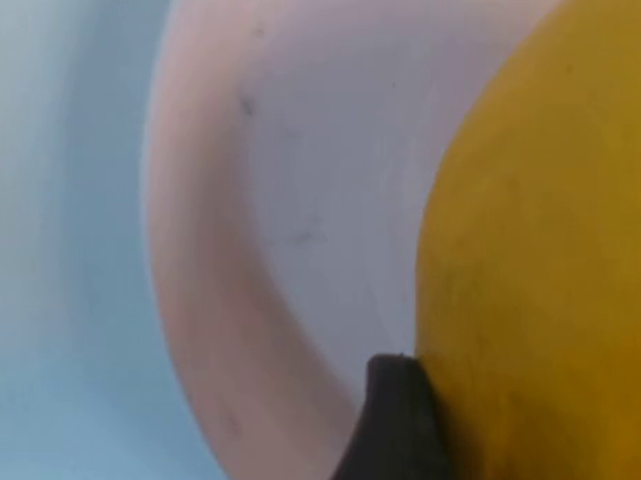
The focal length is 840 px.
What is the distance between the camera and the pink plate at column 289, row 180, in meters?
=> Estimated at 0.158 meters.
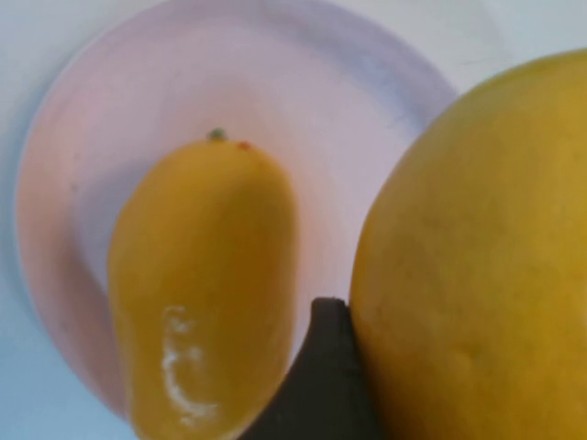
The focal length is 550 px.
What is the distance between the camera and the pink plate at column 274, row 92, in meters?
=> Estimated at 0.206 meters.
